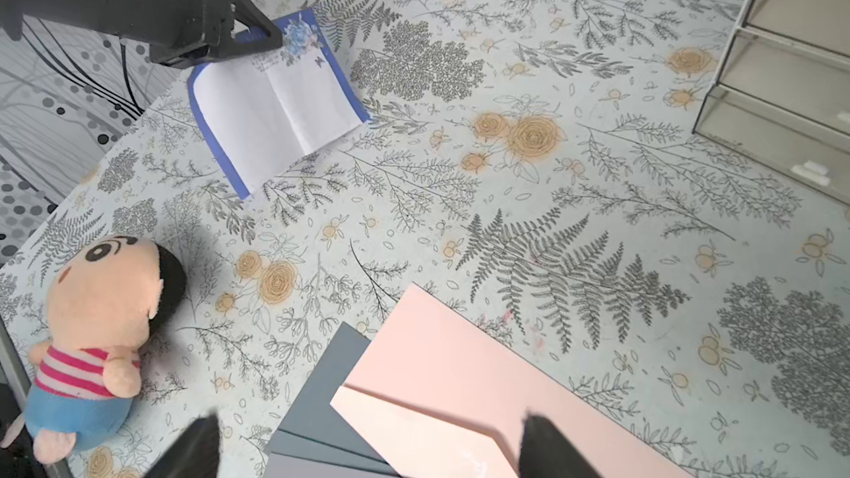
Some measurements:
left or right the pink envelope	right
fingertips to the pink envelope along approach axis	165 millimetres
